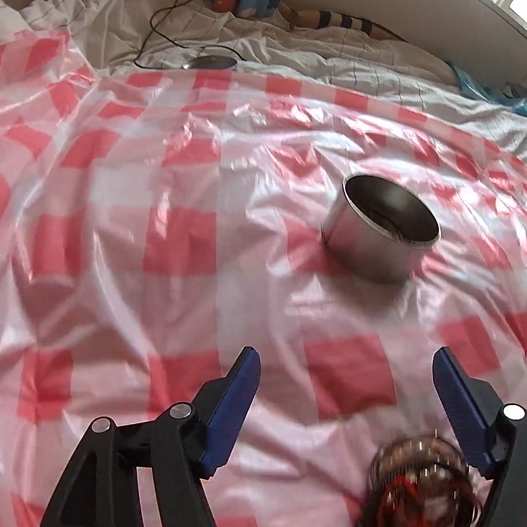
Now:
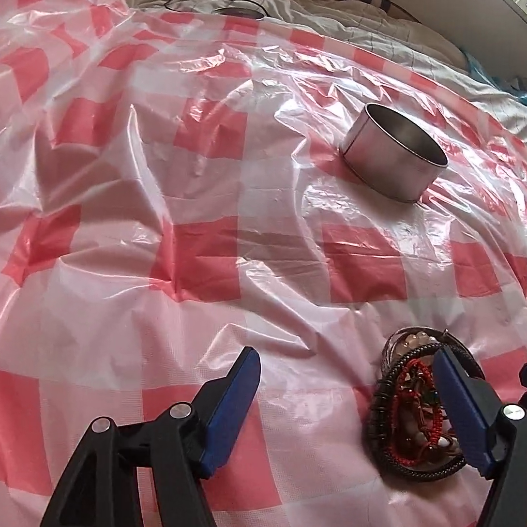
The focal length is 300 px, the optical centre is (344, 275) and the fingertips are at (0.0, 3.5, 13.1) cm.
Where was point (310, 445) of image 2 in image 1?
out of view
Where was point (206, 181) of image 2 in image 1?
[184, 306]
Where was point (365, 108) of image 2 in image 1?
[344, 183]
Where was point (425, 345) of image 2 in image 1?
[412, 459]
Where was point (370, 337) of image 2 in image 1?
[361, 447]
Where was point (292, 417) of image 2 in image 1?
out of view
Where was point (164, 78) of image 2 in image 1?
[126, 180]
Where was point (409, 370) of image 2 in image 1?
[394, 488]
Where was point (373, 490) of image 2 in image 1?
out of view
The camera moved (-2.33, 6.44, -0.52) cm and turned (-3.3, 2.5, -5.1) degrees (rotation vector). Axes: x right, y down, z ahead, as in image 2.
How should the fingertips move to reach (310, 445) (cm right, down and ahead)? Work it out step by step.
Same point in image 1: out of view, so can't triangulate
Estimated depth ~ 11.9 cm
Right of the camera ~ -1.5 cm
Down from the camera ~ 7.7 cm
Offset = (right, down, depth) - fingertips = (-1.5, 7.7, 11.9) - (0.0, 3.5, 13.1) = (-1.5, 4.2, -1.2) cm
Between the fingers? no
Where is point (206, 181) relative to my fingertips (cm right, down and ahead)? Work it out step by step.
Same point in image 1: (184, 306)
Lens distortion: too large to triangulate
Estimated depth ~ 17.9 cm
Right of the camera ~ -9.2 cm
Down from the camera ~ -6.3 cm
Offset = (right, down, depth) - fingertips = (-9.2, -6.3, 17.9) - (0.0, 3.5, 13.1) = (-9.2, -9.8, 4.8) cm
Between the fingers? no
